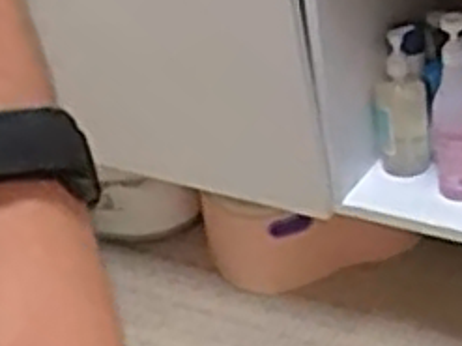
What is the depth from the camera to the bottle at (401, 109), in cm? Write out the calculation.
Edge pixels: (397, 26), (403, 178)
Physical span parallel to the image plane ≈ 21.4 cm
Span in the image = √((403 − 397)² + (178 − 26)²) = 152 px
Focal length ≈ 1070 px
Distance from the camera = focal length × physical span / span in the image = 1070 × 21.4 / 152 = 150.6 cm
